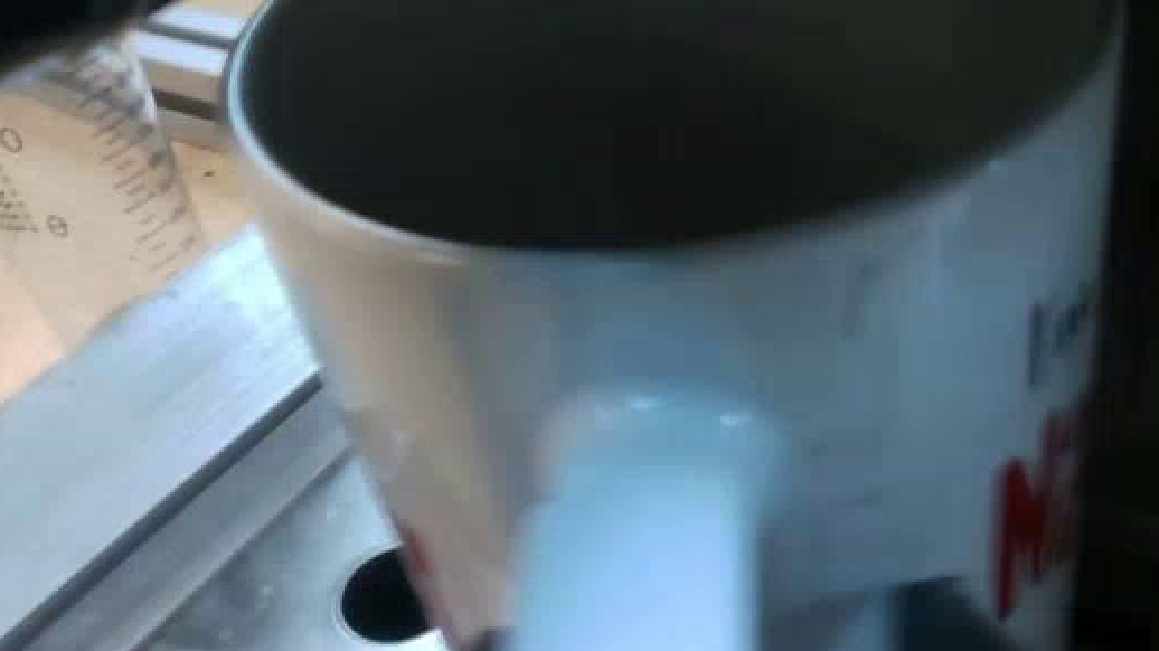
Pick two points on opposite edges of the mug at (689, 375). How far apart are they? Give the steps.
True size ~ 6.9 cm
Edges: (383, 495), (1104, 214)
Size in pixels = sqrt((1104 - 383)**2 + (495 - 214)**2) = 774 px
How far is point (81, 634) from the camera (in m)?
0.208
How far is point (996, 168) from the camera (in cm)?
10.2
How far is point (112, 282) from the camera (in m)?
0.315
